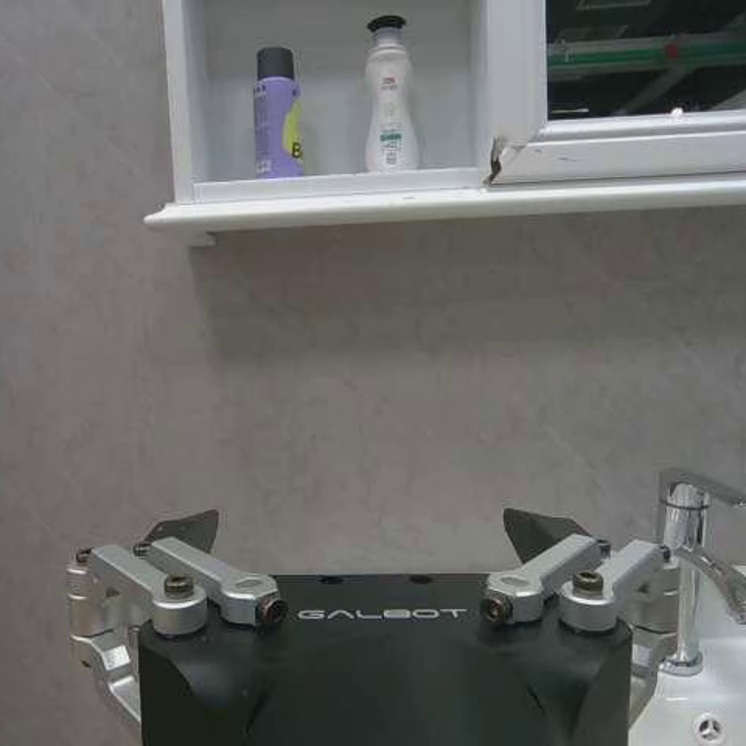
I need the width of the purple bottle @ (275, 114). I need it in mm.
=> 35 millimetres
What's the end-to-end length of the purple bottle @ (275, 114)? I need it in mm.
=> Looks like 120 millimetres.
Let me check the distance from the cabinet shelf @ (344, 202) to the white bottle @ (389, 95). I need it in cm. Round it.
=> I get 13 centimetres.
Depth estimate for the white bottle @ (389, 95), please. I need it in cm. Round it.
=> The camera is 56 centimetres from the white bottle @ (389, 95).
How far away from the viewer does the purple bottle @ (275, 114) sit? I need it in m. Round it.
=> Roughly 0.55 metres.
